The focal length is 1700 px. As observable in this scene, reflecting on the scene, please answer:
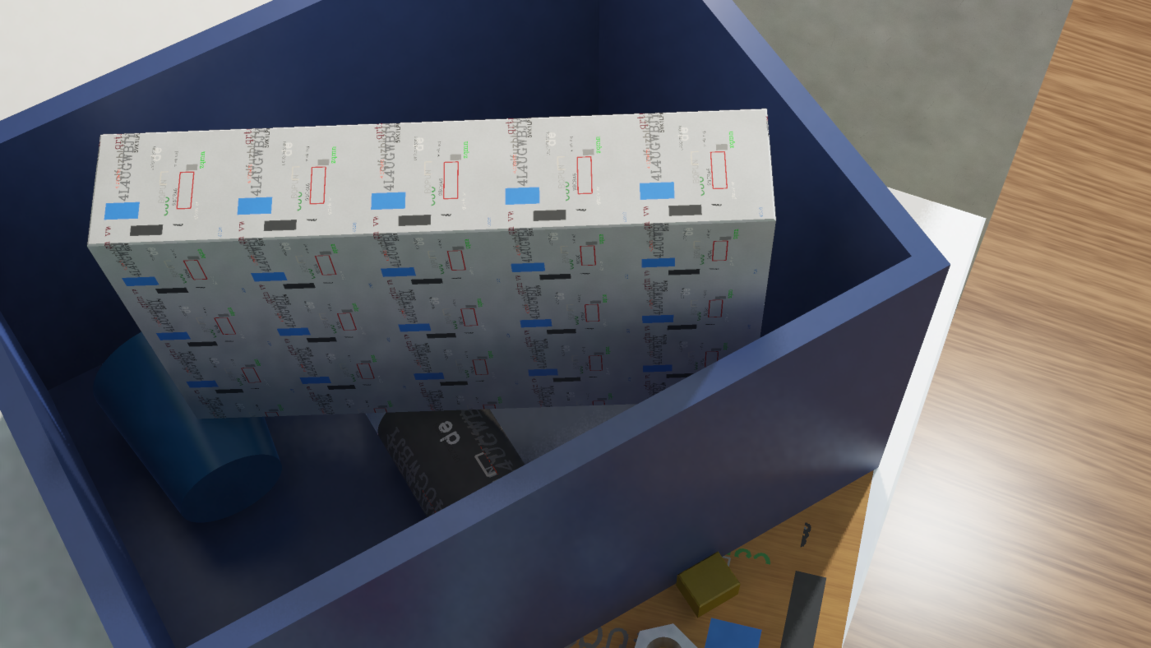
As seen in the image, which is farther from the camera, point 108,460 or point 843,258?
point 108,460

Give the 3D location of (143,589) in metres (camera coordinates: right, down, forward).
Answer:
(-0.227, 0.139, 0.893)

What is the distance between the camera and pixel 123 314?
971 mm

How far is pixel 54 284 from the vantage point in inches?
36.06

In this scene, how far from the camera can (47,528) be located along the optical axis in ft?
3.11

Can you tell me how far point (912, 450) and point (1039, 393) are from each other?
0.537ft

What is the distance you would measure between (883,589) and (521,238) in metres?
1.15

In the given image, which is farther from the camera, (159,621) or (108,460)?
(108,460)

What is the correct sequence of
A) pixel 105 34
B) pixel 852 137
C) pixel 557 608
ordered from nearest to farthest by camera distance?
pixel 557 608
pixel 105 34
pixel 852 137

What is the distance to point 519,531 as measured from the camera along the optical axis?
0.75 metres

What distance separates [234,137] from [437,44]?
0.22m

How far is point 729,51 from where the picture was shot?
2.791 ft

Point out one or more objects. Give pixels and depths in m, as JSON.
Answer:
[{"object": "box", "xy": [439, 258], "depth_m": 0.736}]

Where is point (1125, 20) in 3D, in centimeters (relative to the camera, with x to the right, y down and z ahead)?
(69.7, -38.5, 215.0)

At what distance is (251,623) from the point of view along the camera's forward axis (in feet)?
2.27

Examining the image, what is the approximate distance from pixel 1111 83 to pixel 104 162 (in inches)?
64.26

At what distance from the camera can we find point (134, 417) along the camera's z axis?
906mm

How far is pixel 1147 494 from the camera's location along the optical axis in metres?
1.83
